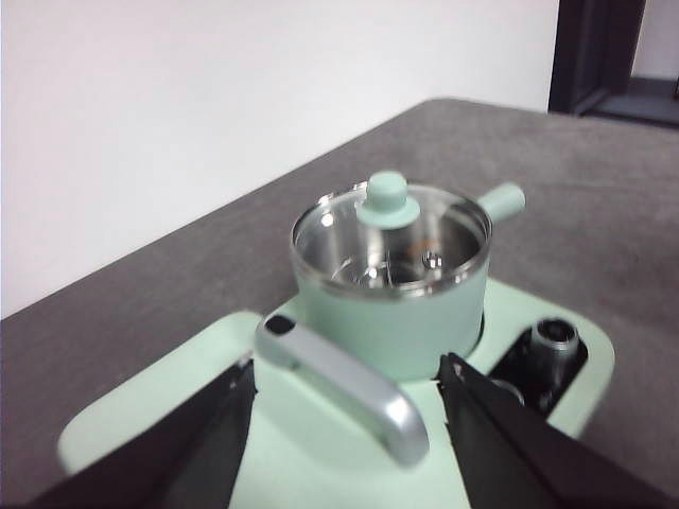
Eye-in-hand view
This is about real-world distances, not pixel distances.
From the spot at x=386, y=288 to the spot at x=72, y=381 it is 36.3 cm.
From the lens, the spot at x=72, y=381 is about 48.9 cm away.
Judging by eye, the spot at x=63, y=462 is 31.7 cm from the camera.
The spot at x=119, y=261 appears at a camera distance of 65.9 cm.
